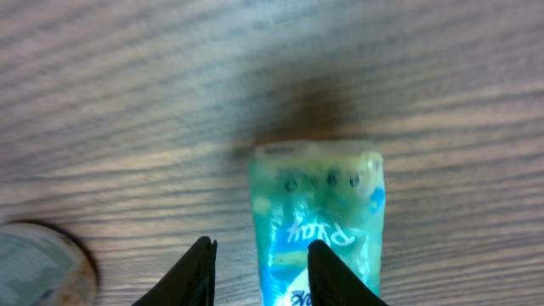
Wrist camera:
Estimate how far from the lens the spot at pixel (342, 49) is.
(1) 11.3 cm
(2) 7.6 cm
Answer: 1
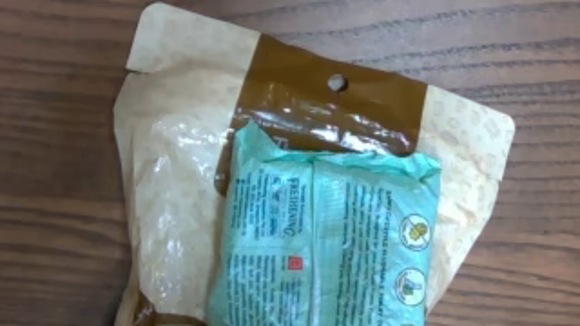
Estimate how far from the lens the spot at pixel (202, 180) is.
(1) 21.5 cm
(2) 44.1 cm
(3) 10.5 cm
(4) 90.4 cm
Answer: 1
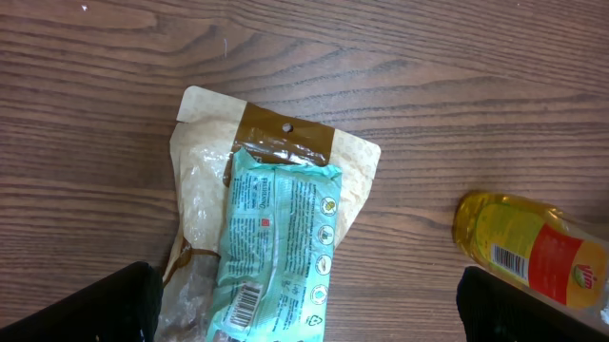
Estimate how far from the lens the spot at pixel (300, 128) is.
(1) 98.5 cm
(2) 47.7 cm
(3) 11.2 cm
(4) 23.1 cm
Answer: 4
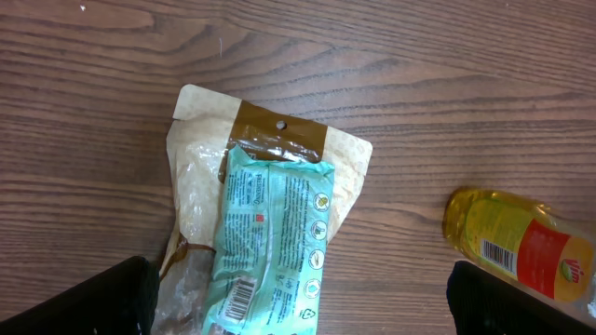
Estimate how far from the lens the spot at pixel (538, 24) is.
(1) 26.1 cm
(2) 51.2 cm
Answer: 1
